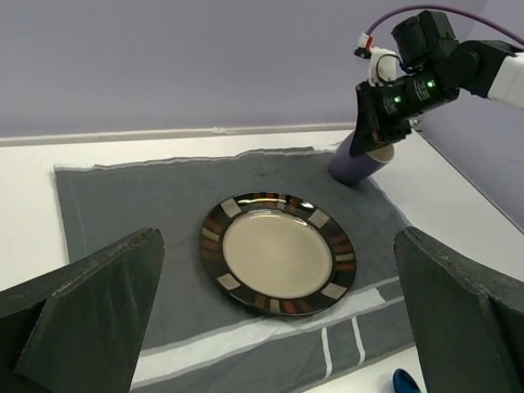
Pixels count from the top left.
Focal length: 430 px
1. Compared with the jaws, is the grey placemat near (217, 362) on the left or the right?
Left, as far as I can tell.
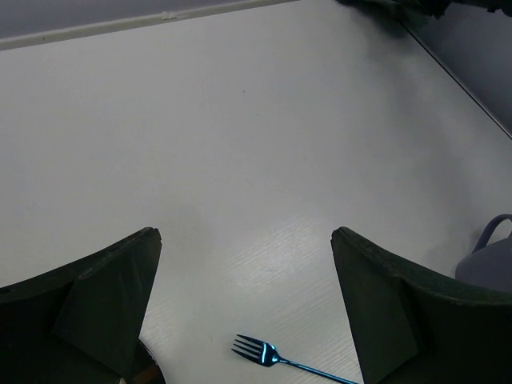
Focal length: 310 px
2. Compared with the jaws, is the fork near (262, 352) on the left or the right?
Right, as far as I can tell.
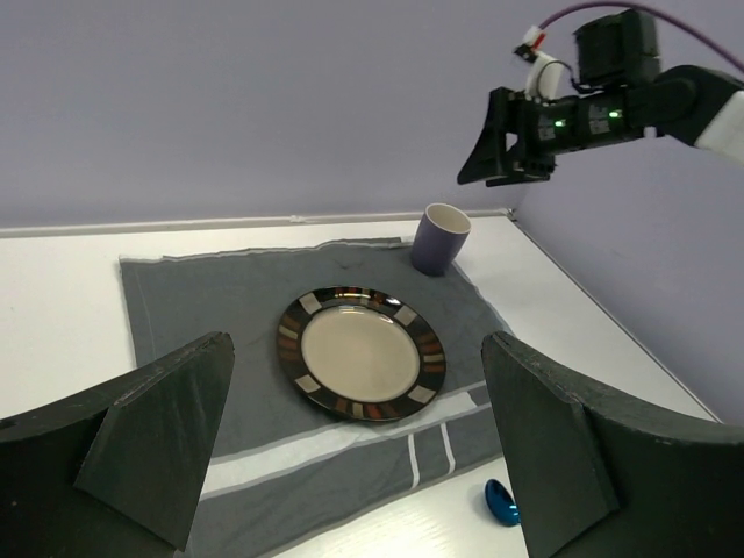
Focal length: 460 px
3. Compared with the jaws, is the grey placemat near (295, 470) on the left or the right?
Left, as far as I can tell.
